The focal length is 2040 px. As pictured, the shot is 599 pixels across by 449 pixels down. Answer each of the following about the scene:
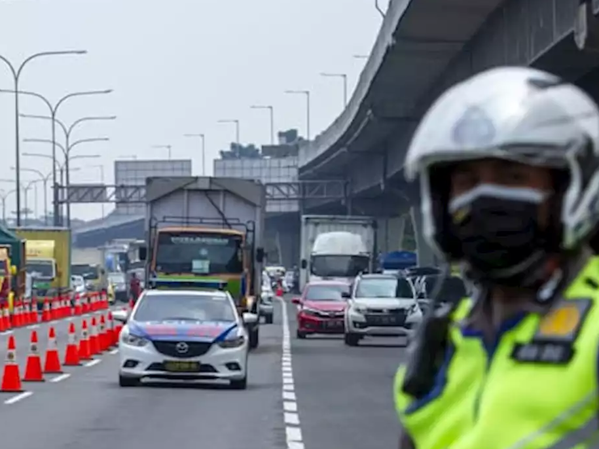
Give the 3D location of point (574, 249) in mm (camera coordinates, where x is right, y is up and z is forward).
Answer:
(449, -41, 3336)

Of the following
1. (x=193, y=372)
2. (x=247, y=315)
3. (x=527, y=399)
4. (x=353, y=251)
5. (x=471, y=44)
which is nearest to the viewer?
(x=527, y=399)

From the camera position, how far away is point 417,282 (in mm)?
53543

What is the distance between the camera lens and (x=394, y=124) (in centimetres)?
6248

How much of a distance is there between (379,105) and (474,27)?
61.2 feet

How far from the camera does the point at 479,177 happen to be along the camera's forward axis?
335 centimetres

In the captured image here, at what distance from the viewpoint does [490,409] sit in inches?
125

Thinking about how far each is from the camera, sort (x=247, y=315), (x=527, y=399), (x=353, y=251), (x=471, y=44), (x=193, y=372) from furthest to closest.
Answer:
(x=353, y=251) > (x=471, y=44) > (x=247, y=315) > (x=193, y=372) > (x=527, y=399)

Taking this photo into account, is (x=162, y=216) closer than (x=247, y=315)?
No

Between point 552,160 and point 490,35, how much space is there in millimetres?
36853

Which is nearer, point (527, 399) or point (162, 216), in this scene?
point (527, 399)

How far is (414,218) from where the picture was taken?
79.9 m

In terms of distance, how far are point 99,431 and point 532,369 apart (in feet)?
57.9

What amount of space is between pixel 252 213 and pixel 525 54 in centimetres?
1002

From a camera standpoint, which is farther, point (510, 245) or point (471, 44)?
point (471, 44)

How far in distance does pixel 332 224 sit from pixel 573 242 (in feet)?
231

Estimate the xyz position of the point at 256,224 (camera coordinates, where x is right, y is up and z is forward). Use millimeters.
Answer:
(-902, 7, 43283)

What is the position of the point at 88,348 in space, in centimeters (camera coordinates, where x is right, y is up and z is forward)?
(-394, -231, 3812)

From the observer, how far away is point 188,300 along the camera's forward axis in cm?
2962

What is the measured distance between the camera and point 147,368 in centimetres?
2808

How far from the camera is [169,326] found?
1116 inches

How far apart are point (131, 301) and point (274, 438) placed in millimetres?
32692

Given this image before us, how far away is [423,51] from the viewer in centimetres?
4497
